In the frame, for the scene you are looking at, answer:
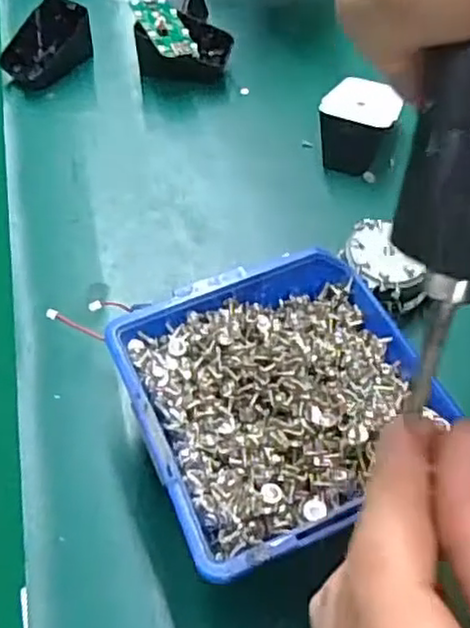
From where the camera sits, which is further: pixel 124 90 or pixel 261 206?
pixel 124 90

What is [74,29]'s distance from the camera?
0.45 metres

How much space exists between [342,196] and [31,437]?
0.739ft

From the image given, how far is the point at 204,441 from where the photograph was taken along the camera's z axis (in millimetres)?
277

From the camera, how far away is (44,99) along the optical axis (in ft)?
1.50

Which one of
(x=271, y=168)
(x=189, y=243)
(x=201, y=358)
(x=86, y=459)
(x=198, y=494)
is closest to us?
(x=198, y=494)

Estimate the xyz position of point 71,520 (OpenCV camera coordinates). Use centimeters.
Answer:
(-7.2, 8.8, 30.0)

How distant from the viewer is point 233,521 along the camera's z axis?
0.25m

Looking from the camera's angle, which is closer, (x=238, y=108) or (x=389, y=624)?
(x=389, y=624)

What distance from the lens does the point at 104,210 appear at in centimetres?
40.0

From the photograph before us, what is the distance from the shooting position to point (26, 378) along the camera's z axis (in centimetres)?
33.4

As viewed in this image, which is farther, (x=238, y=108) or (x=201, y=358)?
(x=238, y=108)

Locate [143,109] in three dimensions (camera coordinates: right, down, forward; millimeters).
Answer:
(-65, -146, 457)

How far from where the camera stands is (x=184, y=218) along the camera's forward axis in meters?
0.40

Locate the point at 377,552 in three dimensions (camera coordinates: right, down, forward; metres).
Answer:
(0.031, 0.051, 0.157)

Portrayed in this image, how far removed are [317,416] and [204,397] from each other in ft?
0.15

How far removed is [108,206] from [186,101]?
115mm

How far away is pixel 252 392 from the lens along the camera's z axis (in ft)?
0.94

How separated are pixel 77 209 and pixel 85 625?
22.6 centimetres

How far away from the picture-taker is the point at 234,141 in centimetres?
44.3

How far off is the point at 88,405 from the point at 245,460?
0.10 m

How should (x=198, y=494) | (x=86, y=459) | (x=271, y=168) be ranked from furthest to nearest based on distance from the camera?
(x=271, y=168) → (x=86, y=459) → (x=198, y=494)

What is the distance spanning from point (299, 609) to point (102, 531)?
88 millimetres
